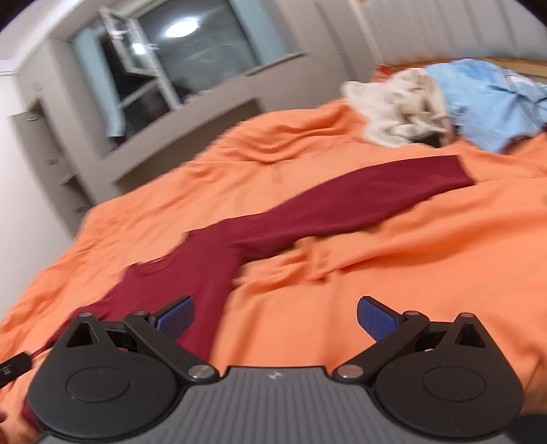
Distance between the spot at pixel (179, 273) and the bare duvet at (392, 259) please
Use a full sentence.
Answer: The distance of the spot at pixel (179, 273) from the bare duvet at (392, 259) is about 14.2 inches.
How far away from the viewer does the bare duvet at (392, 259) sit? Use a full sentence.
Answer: The camera's distance to the bare duvet at (392, 259) comes out to 9.9 inches.
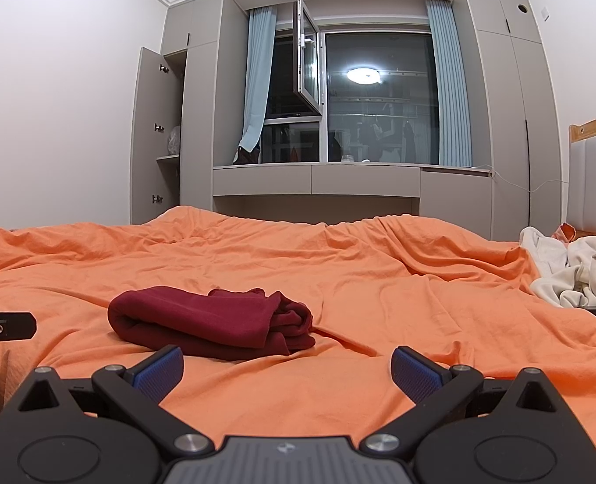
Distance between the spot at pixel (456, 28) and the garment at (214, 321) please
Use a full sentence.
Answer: The distance of the spot at pixel (456, 28) from the garment at (214, 321) is about 115.4 inches.
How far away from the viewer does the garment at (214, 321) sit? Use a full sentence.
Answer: The camera's distance to the garment at (214, 321) comes out to 12.5 inches.
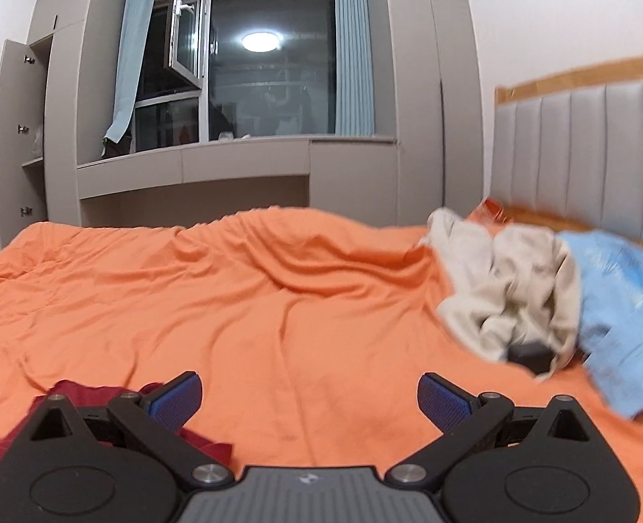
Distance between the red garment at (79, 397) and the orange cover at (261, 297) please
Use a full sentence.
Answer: The distance of the red garment at (79, 397) from the orange cover at (261, 297) is about 17.2 inches.
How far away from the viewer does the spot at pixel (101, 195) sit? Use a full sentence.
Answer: The camera's distance to the spot at pixel (101, 195) comes out to 67.4 inches.
